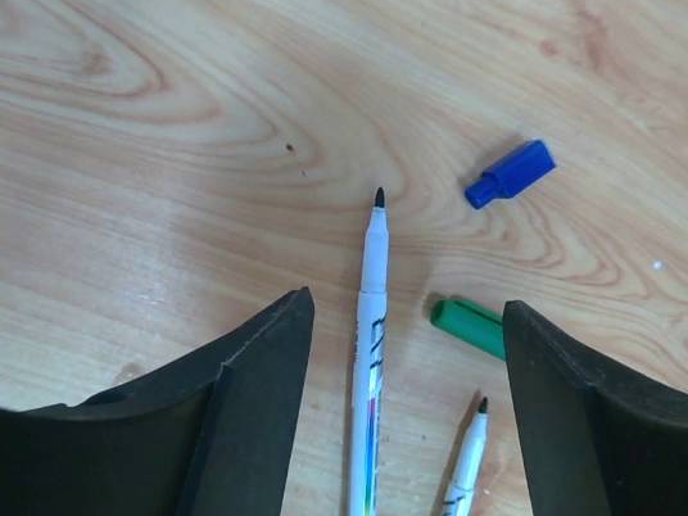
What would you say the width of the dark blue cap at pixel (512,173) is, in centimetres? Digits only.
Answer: 1.3
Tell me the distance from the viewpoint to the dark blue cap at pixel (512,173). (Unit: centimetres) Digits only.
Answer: 17.8
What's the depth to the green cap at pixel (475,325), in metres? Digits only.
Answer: 0.183
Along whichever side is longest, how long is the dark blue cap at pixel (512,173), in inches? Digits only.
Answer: 1.3
